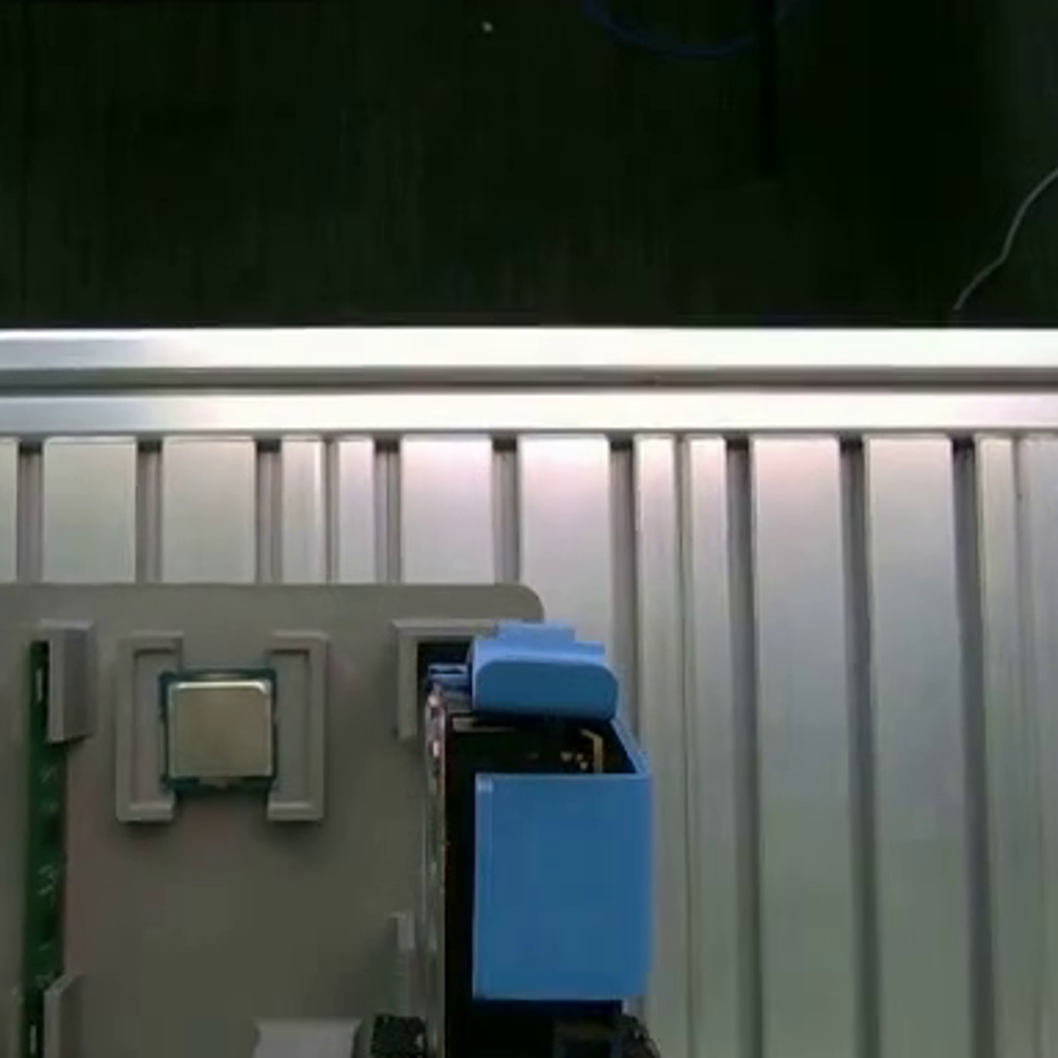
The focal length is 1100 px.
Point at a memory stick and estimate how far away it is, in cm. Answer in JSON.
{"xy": [45, 824], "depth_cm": 33.4}
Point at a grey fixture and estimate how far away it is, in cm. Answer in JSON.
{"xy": [316, 965], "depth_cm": 35.0}
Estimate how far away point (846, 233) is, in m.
1.21
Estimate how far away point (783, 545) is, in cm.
37.0
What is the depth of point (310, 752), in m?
0.34
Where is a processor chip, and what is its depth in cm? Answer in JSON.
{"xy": [222, 730], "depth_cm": 34.0}
